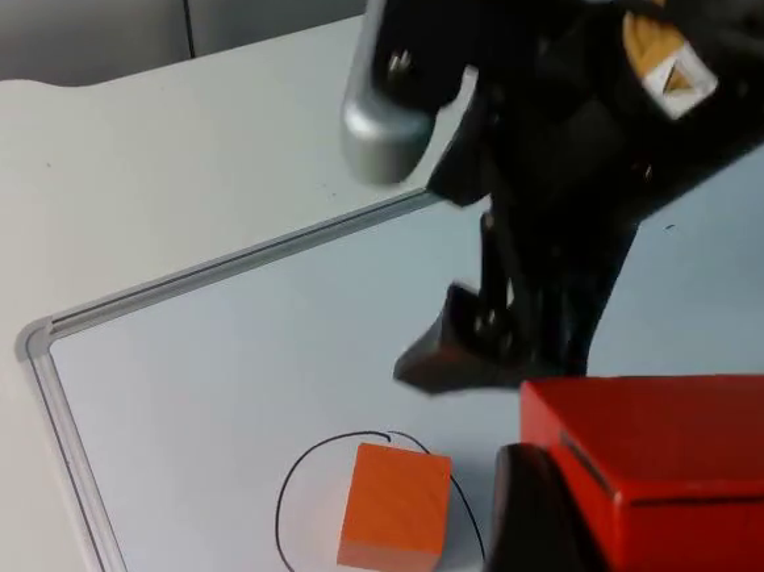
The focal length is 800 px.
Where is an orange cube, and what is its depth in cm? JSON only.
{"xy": [396, 512], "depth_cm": 39.0}
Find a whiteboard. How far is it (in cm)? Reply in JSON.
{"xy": [200, 391], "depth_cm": 47.6}
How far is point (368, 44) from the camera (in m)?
0.210
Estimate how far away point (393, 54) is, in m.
0.209
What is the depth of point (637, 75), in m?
0.232
